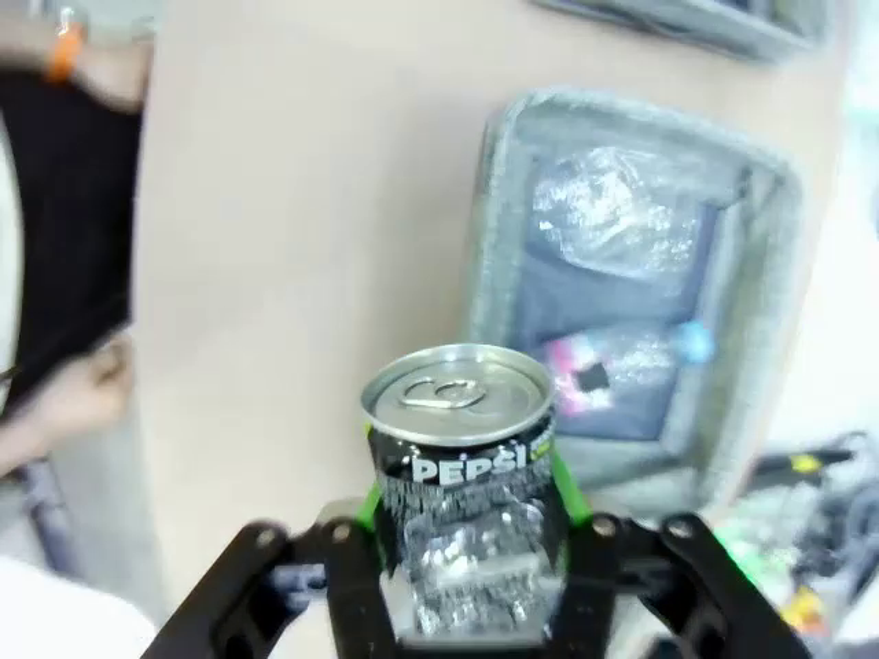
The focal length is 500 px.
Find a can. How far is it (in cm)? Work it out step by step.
Position in the image: (462, 422)
Edge pixels: (371, 448), (552, 412)
Size in the image = sqrt((552 - 371)**2 + (448 - 412)**2) = 185 px
True size ~ 4.5 cm
Depth = focal length * true size / size in the image = 500 * 4.5 / 185 = 12.2 cm
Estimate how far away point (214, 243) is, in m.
0.36
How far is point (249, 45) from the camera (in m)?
0.31
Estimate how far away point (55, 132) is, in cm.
30.2
